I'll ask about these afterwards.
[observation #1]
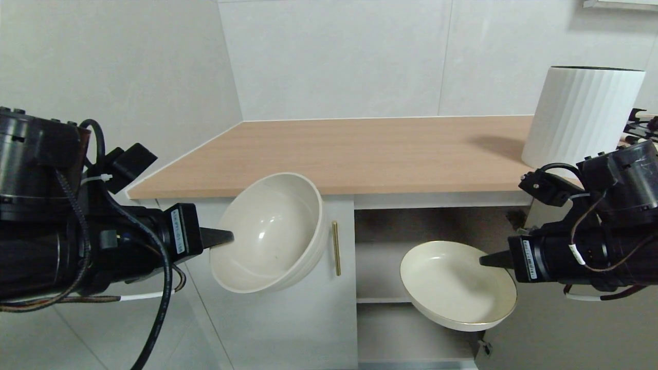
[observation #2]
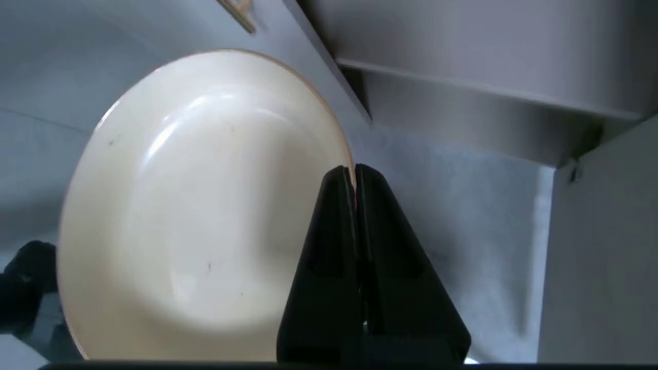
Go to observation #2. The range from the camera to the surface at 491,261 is 30.3 inches.
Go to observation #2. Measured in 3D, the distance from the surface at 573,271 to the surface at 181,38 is 28.4 inches.
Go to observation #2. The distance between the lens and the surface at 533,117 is 26.7 inches.
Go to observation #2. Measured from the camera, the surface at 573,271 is 19.8 inches away.
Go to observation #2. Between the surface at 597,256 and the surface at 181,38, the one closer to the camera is the surface at 597,256.
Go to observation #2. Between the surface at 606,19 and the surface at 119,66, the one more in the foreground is the surface at 606,19.
